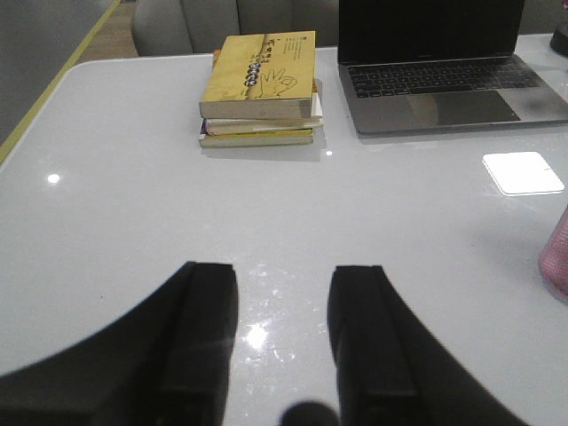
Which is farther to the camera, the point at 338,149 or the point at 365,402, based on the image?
the point at 338,149

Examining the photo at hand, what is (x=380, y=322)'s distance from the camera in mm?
90

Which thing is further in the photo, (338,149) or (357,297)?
(338,149)

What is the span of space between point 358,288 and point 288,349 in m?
0.288

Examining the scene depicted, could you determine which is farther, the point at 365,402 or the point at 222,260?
the point at 222,260

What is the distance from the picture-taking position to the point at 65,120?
0.656 m

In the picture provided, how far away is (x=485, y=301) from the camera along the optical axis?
0.396 m

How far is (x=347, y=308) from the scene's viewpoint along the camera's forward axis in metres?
0.094

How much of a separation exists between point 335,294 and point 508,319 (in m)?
0.344

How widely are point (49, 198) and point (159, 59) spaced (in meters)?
0.380

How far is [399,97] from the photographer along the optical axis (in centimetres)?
65.3

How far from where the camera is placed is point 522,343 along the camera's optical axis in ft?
1.199

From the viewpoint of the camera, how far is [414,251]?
443 mm

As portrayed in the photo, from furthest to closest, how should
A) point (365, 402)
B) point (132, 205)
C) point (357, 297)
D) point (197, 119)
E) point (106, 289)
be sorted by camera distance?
point (197, 119)
point (132, 205)
point (106, 289)
point (357, 297)
point (365, 402)

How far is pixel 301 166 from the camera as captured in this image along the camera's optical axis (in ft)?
1.816

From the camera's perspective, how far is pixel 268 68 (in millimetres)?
616

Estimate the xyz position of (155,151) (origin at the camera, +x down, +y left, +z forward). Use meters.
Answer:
(-0.057, 0.175, 0.590)

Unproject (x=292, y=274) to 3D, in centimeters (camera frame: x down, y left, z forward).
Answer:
(8.0, -0.8, 42.7)

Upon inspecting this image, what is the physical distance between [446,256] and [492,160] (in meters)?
0.180

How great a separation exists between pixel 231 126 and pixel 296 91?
9.8cm

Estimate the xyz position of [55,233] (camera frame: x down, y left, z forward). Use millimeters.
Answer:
(44, 252, 481)

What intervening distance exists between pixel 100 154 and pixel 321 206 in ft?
1.018

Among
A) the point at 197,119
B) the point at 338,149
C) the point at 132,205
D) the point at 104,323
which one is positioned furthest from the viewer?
the point at 197,119
